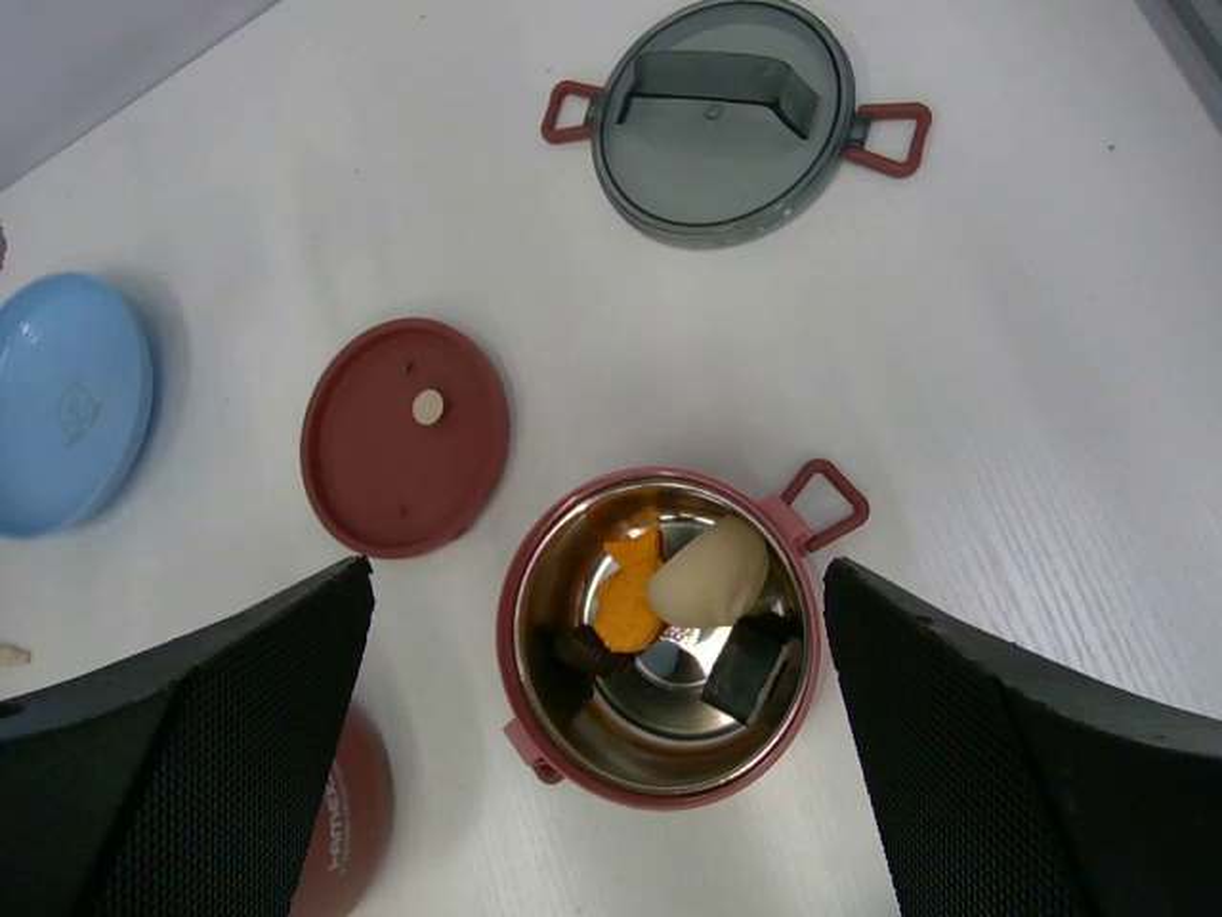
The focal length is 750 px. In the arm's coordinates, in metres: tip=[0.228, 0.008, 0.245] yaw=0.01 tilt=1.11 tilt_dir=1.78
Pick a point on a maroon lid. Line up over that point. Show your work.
Maroon lid: pixel (396, 482)
Where the gripper would land: (752, 594)
Offset right in the picture ≈ -0.218 m
Offset up in the picture ≈ 0.068 m
Picture right, in the arm's axes = (cos(yaw), sin(yaw)) = (cos(0.01), sin(0.01)) = (1.000, 0.010)
Picture up, in the arm's axes = (-sin(yaw), cos(yaw)) = (-0.010, 1.000)
Move = offset right * picture right + offset up * picture up = -0.218 * (1.000, 0.010) + 0.068 * (-0.010, 1.000) = (-0.219, 0.066) m
Goal = tip + move = (0.228, 0.008) + (-0.219, 0.066) = (0.009, 0.074) m
Distance to move = sqrt((-0.219)^2 + 0.066^2) = 0.229 m
Lined up before moving (within 0.02 m)? 0.229 >= 0.02, so no
